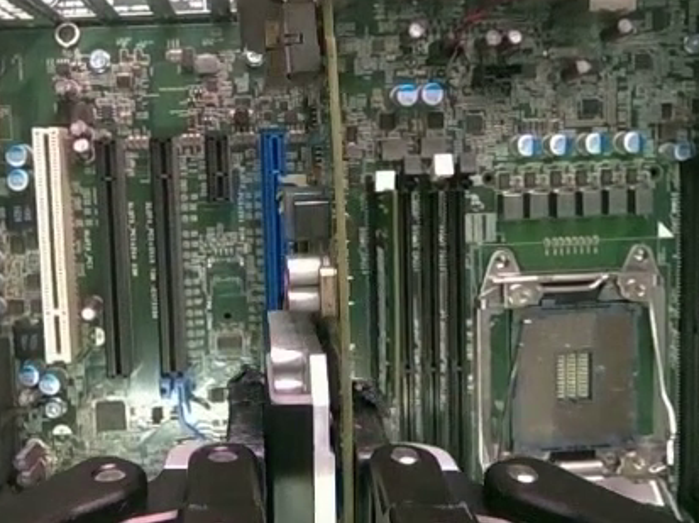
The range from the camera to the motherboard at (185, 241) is 10.0 in.
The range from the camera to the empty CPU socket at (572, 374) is 10.3 in.
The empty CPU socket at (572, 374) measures 1.9 in across.
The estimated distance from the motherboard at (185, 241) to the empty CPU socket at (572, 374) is 6.3 in.
